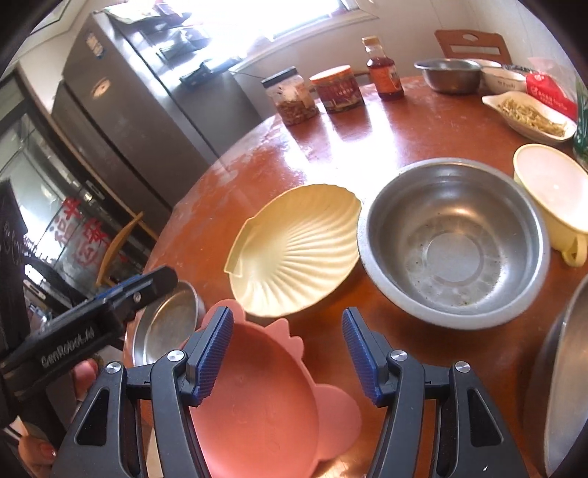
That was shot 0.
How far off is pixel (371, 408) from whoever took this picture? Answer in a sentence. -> From the look of it, pixel (371, 408) is 11.4 cm from the camera.
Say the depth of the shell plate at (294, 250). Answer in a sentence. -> The image puts the shell plate at (294, 250) at a depth of 22.7 cm.
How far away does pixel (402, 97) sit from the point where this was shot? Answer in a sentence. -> Pixel (402, 97) appears at a camera distance of 36.1 cm.
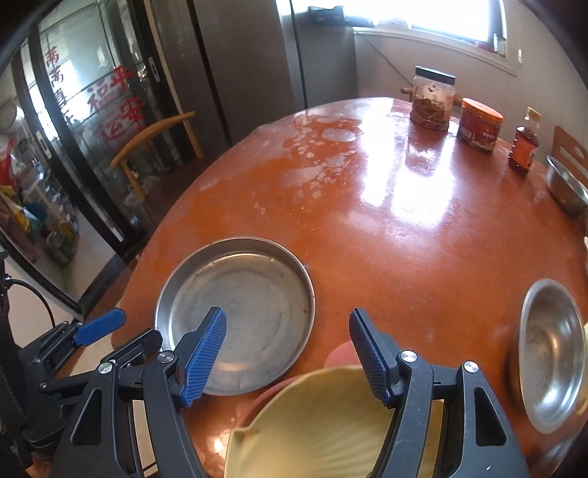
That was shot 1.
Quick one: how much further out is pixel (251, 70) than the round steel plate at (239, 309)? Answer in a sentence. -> Compared with the round steel plate at (239, 309), pixel (251, 70) is farther from the lens by 50.6 cm.
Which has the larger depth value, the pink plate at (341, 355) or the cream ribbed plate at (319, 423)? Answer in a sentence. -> Measured from the camera, the farther of the pink plate at (341, 355) and the cream ribbed plate at (319, 423) is the pink plate.
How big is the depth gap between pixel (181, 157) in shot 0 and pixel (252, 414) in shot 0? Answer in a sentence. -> Pixel (181, 157) in shot 0 sits deeper in the scene than pixel (252, 414) in shot 0, by 72.4 cm.
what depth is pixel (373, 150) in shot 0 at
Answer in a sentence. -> The camera sees pixel (373, 150) in shot 0 at a depth of 28.1 cm.
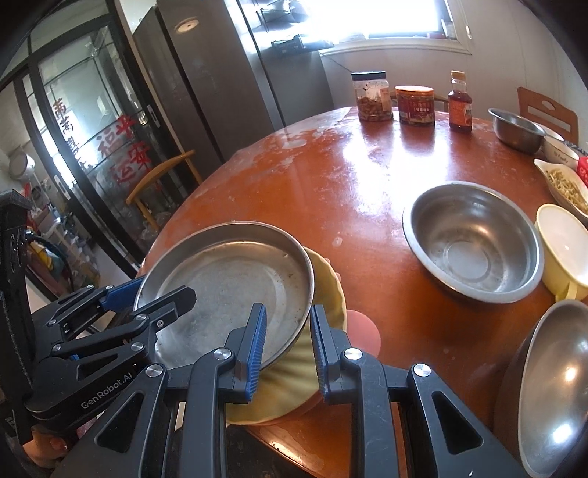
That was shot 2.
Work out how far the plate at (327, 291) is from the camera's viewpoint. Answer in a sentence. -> The plate at (327, 291) appears at a camera distance of 14.9 cm.
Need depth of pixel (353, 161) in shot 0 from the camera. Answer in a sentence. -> Seen from the camera, pixel (353, 161) in shot 0 lies at a depth of 28.7 cm.
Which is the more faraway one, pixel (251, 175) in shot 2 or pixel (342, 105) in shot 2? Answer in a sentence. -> Given pixel (251, 175) in shot 2 and pixel (342, 105) in shot 2, the farther one from the lens is pixel (342, 105) in shot 2.
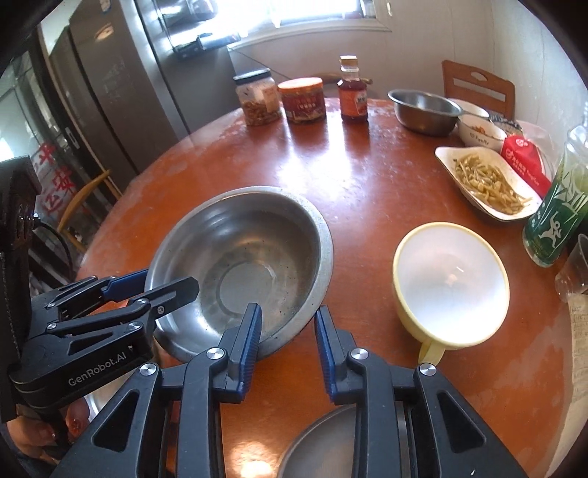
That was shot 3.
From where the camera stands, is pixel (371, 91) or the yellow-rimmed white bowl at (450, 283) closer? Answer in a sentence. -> Between the yellow-rimmed white bowl at (450, 283) and pixel (371, 91), the nearer to the camera turns out to be the yellow-rimmed white bowl at (450, 283).
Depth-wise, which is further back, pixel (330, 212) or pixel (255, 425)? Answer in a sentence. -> Out of pixel (330, 212) and pixel (255, 425), the one further from the camera is pixel (330, 212).
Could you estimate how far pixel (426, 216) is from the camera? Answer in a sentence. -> The depth of pixel (426, 216) is 24.0 cm.
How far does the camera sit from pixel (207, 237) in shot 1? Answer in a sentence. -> Along the camera's viewing axis, pixel (207, 237) in shot 1 is 24.6 cm out.
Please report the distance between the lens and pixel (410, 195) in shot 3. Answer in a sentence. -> The distance from the camera to pixel (410, 195) in shot 3 is 26.5 cm.
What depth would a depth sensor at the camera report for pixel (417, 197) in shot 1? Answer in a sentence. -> Pixel (417, 197) in shot 1 has a depth from the camera of 24.6 cm.
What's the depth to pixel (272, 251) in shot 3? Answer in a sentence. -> From the lens, pixel (272, 251) in shot 3 is about 18.6 cm away.
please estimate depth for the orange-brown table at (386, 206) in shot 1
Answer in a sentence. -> Relative to the camera, the orange-brown table at (386, 206) in shot 1 sits at a depth of 24.2 cm.
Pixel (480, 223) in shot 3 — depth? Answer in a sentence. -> The camera is separated from pixel (480, 223) in shot 3 by 21.5 cm.
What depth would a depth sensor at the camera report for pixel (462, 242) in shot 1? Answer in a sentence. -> The camera sees pixel (462, 242) in shot 1 at a depth of 19.6 cm.
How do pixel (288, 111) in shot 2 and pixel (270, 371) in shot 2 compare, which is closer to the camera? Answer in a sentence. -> Of pixel (288, 111) in shot 2 and pixel (270, 371) in shot 2, the shallower in depth is pixel (270, 371) in shot 2.
